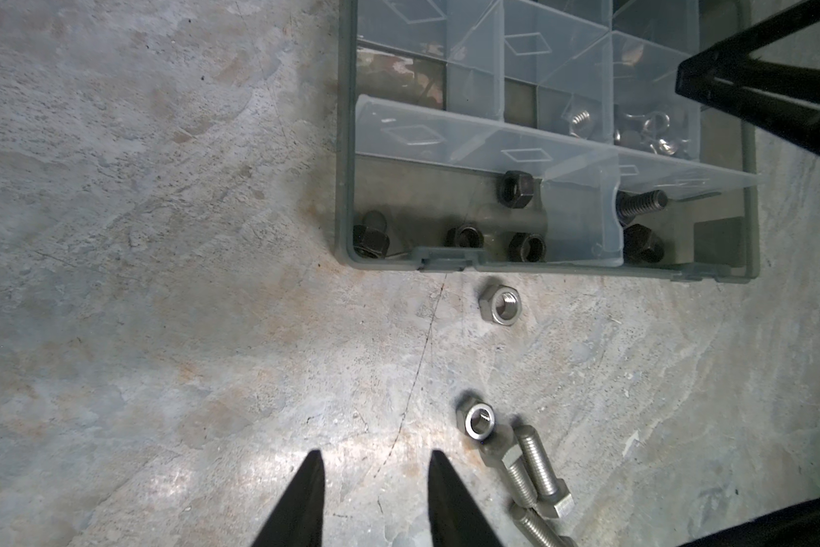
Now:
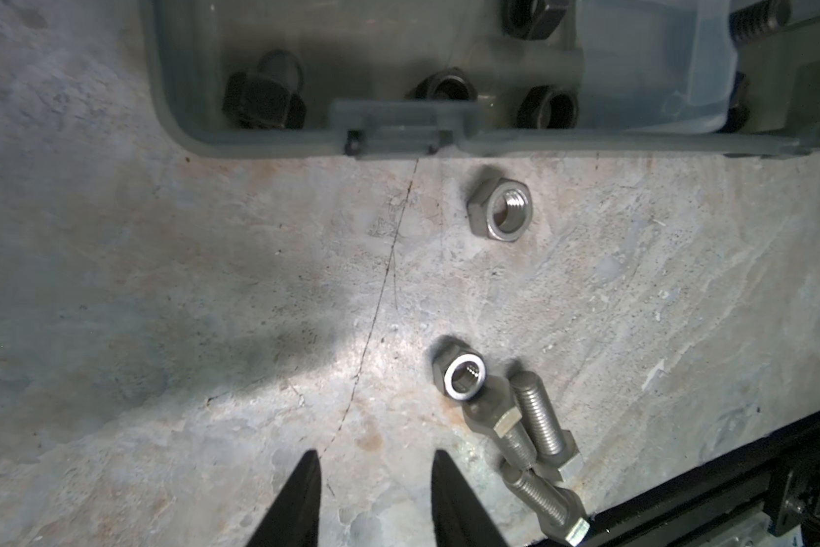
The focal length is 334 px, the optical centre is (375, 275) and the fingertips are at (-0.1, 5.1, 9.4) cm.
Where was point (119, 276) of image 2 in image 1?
[272, 330]
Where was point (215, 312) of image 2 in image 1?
[321, 357]
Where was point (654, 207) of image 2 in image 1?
[610, 309]
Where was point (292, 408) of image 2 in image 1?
[360, 432]
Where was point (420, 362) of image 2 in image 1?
[447, 409]
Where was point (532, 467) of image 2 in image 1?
[533, 506]
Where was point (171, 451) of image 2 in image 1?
[279, 454]
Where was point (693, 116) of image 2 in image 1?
[608, 257]
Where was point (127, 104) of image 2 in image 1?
[293, 235]
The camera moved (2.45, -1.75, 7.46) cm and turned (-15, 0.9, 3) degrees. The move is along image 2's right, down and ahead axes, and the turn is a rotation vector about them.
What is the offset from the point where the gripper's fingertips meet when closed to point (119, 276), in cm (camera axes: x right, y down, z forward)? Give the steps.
In image 1: (272, 330)
Lens distortion: small
Corrected for the turn = (272, 330) rotated by (15, -0.9, -3) degrees = (268, 247)
Disparity in x = 268 - 119 = 149 px
Pixels from centre = 268 - 375 = -107 px
Depth = (focal length * move right - pixels from centre * move ahead) / disparity = (334 * 2.45 - (-107) * 7.46) / 149 = (818.3 - (-798.22)) / 149 = 1616.52 / 149 = 10.8 cm
Right of the camera = (x - centre x) * depth / focal length = (119 - 375) * 10.8 / 334 = -8.3 cm
Down from the camera = (y - centre y) * depth / focal length = (276 - 275) * 10.8 / 334 = 0.0 cm
From the fingertips = (right, down, depth) - fingertips = (-8.3, 0.0, 10.8) - (-0.1, 5.1, 9.4) = (-8.2, -5.1, 1.4) cm
Between the fingers? no
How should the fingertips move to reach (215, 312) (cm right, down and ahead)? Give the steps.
In image 1: (321, 357)
Lens distortion: small
Corrected for the turn = (321, 357) rotated by (15, -0.9, -3) degrees = (319, 271)
Disparity in x = 319 - 215 = 104 px
Pixels from centre = 319 - 375 = -56 px
Depth = (focal length * move right - pixels from centre * move ahead) / disparity = (334 * 2.45 - (-56) * 7.46) / 104 = (818.3 - (-417.76)) / 104 = 1236.06 / 104 = 11.9 cm
Right of the camera = (x - centre x) * depth / focal length = (215 - 375) * 11.9 / 334 = -5.7 cm
Down from the camera = (y - centre y) * depth / focal length = (312 - 275) * 11.9 / 334 = 1.3 cm
From the fingertips = (right, down, depth) - fingertips = (-5.7, 1.3, 11.9) - (-0.1, 5.1, 9.4) = (-5.6, -3.8, 2.5) cm
Between the fingers? no
